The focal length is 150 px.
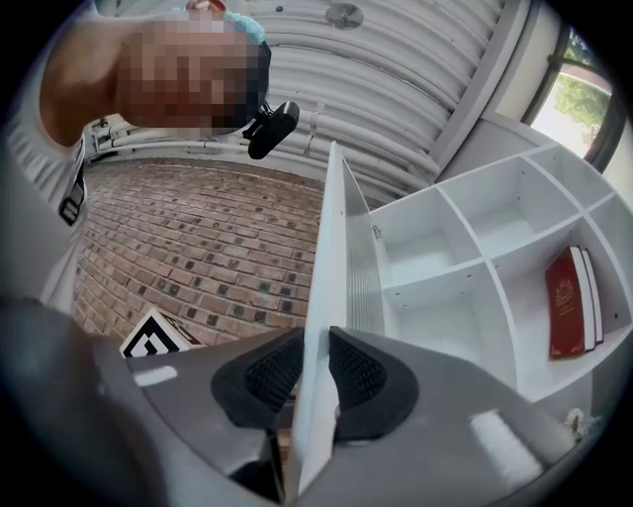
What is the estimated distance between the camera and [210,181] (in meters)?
0.851

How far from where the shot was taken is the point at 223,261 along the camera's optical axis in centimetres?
57.6

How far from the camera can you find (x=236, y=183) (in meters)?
0.896

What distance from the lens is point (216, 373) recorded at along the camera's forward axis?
0.139 feet

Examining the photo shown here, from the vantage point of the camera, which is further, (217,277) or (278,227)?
(278,227)

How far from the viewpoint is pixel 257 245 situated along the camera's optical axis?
0.665 m

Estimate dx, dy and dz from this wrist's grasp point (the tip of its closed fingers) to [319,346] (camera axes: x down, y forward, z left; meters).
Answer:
(0.017, -0.006, -0.009)

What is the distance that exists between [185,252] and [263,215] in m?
0.430

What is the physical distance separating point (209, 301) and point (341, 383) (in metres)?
0.581

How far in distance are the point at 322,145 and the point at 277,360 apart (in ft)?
3.753

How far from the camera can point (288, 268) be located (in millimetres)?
635

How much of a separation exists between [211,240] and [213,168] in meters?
0.754

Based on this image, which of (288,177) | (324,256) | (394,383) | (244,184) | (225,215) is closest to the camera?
(394,383)

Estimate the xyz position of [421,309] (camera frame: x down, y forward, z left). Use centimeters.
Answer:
(20.7, 45.4, -37.5)

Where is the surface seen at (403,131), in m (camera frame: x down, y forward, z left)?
(-1.071, 1.009, -0.762)

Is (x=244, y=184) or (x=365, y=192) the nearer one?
(x=244, y=184)

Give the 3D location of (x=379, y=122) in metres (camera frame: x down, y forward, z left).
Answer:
(-1.106, 0.989, -0.530)

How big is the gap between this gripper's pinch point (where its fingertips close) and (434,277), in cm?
35.9

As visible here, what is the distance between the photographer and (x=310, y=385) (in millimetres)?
88

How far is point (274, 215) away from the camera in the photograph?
801 millimetres

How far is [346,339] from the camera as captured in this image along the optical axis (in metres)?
0.087

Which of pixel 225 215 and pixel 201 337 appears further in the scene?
pixel 225 215

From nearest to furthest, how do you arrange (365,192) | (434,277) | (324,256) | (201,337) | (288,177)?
(324,256) < (434,277) < (201,337) < (288,177) < (365,192)

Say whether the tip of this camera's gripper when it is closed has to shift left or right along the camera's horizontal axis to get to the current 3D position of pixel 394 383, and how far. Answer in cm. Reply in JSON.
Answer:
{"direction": "right", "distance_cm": 3.7}

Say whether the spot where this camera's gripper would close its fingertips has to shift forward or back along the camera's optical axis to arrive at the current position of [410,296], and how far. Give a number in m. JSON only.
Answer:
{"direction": "forward", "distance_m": 0.294}

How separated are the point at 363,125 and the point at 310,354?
61.29 inches

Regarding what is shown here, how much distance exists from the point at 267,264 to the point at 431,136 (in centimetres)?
175.1
